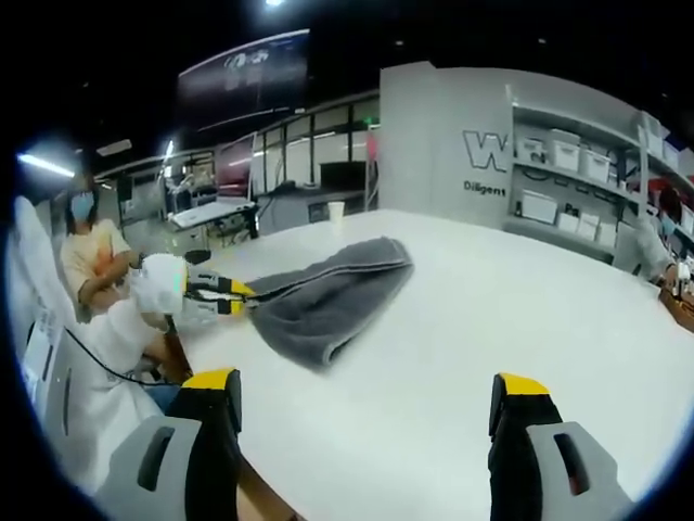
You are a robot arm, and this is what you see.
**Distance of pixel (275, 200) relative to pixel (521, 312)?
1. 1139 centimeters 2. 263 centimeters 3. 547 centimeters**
2. 263 centimeters

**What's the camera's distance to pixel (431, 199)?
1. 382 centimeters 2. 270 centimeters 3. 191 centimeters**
2. 270 centimeters

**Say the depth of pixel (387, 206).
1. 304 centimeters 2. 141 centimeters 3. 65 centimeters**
1. 304 centimeters

